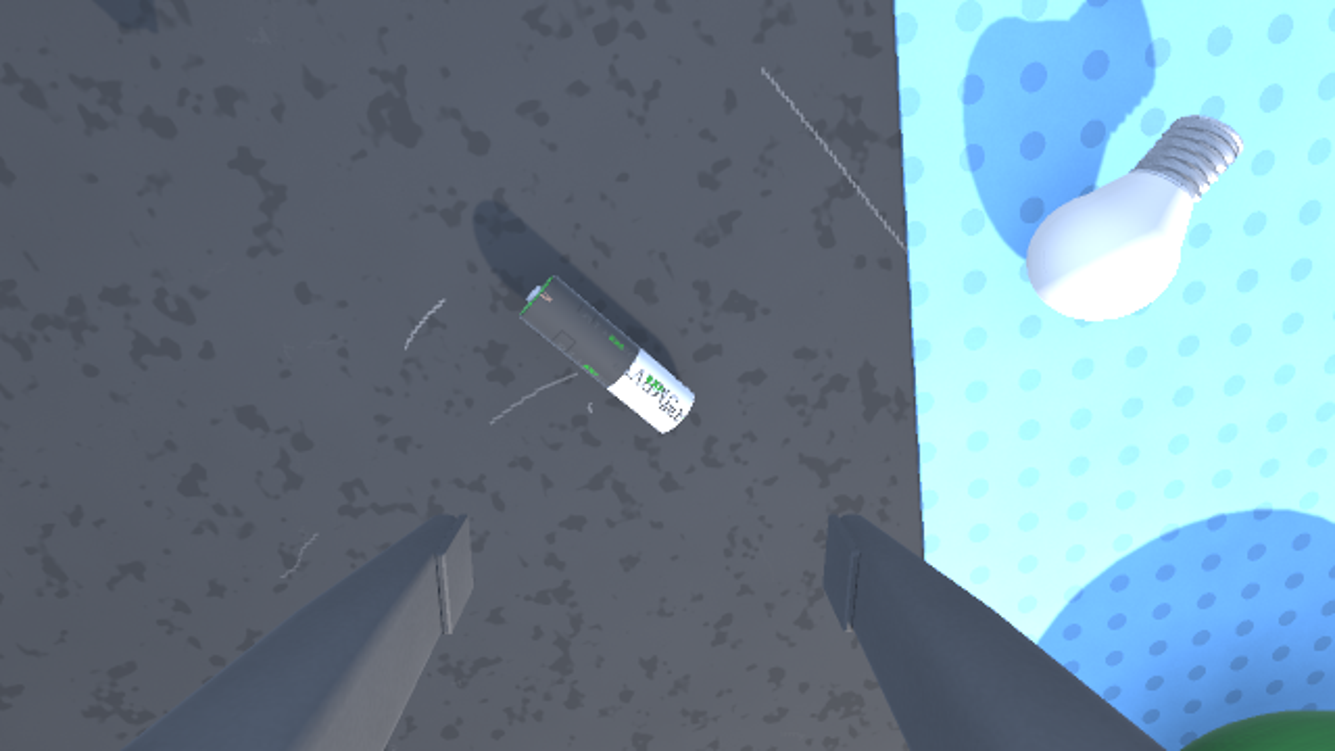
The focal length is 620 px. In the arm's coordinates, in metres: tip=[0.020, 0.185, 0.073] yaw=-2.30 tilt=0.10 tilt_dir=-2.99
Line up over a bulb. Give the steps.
Bulb: pixel (1129, 226)
Spot straight below the gripper: (632, 417)
Error right in the picture ≈ 0.115 m
Error up in the picture ≈ 0.057 m
Picture right, in the arm's axes = (cos(yaw), sin(yaw)) = (cos(-2.30), sin(-2.30)) = (-0.666, -0.746)
Picture up, in the arm's axes = (-sin(yaw), cos(yaw)) = (0.746, -0.666)
Move = error right × picture right + error up × picture up = 0.115 × (-0.666, -0.746) + 0.057 × (0.746, -0.666) = (-0.034, -0.124) m
New position = tip + move = (0.020, 0.185) + (-0.034, -0.124) = (-0.014, 0.061) m
Length of the move = √((-0.034)² + (-0.124)²) = 0.129 m
Already lined up (within 0.02 m)? 0.129 ≥ 0.02, so no
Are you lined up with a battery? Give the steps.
Battery: pixel (608, 353)
Spot straight below the gripper: (632, 417)
Error right in the picture ≈ -0.006 m
Error up in the picture ≈ 0.024 m
Picture right, in the arm's axes = (cos(yaw), sin(yaw)) = (cos(-2.30), sin(-2.30)) = (-0.666, -0.746)
Picture up, in the arm's axes = (-sin(yaw), cos(yaw)) = (0.746, -0.666)
Move = error right × picture right + error up × picture up = -0.006 × (-0.666, -0.746) + 0.024 × (0.746, -0.666) = (0.022, -0.012) m
New position = tip + move = (0.020, 0.185) + (0.022, -0.012) = (0.042, 0.173) m
Length of the move = √(0.022² + (-0.012)²) = 0.025 m
Lined up (within 0.02 m)? 0.025 ≥ 0.02, so no
